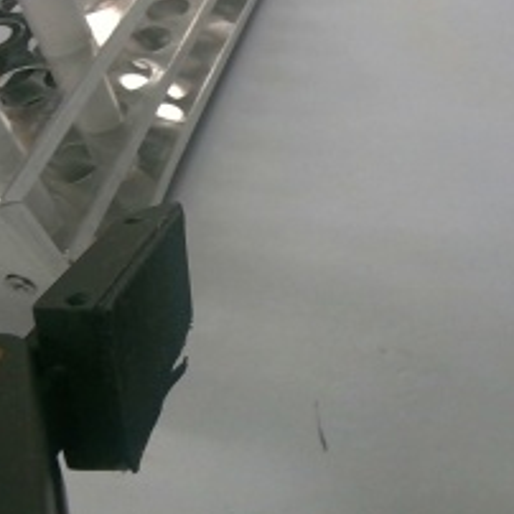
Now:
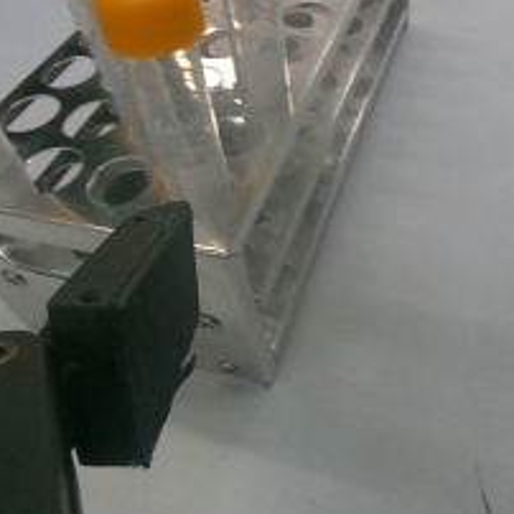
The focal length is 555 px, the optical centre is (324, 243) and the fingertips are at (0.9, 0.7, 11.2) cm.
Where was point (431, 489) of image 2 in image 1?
[269, 431]
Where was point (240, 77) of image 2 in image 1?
[33, 26]
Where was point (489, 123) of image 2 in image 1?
[348, 73]
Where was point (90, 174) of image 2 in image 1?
out of view
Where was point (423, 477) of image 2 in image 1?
[262, 419]
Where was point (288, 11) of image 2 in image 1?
out of view
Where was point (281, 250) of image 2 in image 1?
[99, 203]
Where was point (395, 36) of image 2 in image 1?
out of view
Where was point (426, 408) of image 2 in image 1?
[268, 353]
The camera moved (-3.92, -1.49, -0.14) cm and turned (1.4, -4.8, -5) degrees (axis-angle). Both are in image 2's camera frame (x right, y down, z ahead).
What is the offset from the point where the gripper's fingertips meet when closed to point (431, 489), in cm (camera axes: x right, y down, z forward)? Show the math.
In image 1: (269, 431)
Lens distortion: small
Corrected for the turn = (269, 431) rotated by (-1.4, 4.8, 5) degrees = (299, 442)
Shift in x = 299 - 431 = -132 px
Pixels from centre = 299 - 324 = -25 px
Depth = (focal length * move right - pixels from centre * move ahead) / shift = (555 * (-3.92) - (-25) * (-0.14)) / (-132) = (-2175.6 - 3.5) / (-132) = -2179.1 / (-132) = 16.5 cm
Right of the camera = (x - centre x) * depth / focal length = (431 - 324) * 16.5 / 555 = 3.2 cm
Down from the camera = (y - centre y) * depth / focal length = (489 - 243) * 16.5 / 555 = 7.3 cm
Offset = (right, down, depth) - fingertips = (3.2, 7.3, 16.5) - (0.9, 0.7, 11.2) = (2.3, 6.6, 5.3) cm
If I closed now, would that point be between the fingertips? no
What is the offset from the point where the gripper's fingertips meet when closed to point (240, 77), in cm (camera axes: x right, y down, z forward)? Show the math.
In image 1: (33, 26)
Lens distortion: small
Corrected for the turn = (33, 26) rotated by (-1.4, 4.8, 5) degrees = (110, 28)
Shift in x = 110 - 240 = -130 px
Pixels from centre = 110 - 324 = -214 px
Depth = (focal length * move right - pixels from centre * move ahead) / shift = (555 * (-3.92) - (-214) * (-0.14)) / (-130) = (-2175.6 - 29.96) / (-130) = -2205.56 / (-130) = 17.0 cm
Right of the camera = (x - centre x) * depth / focal length = (240 - 324) * 17.0 / 555 = -2.6 cm
Down from the camera = (y - centre y) * depth / focal length = (77 - 243) * 17.0 / 555 = -5.1 cm
Offset = (right, down, depth) - fingertips = (-2.6, -5.1, 17.0) - (0.9, 0.7, 11.2) = (-3.5, -5.8, 5.8) cm
If I closed now, would that point be between the fingertips? no
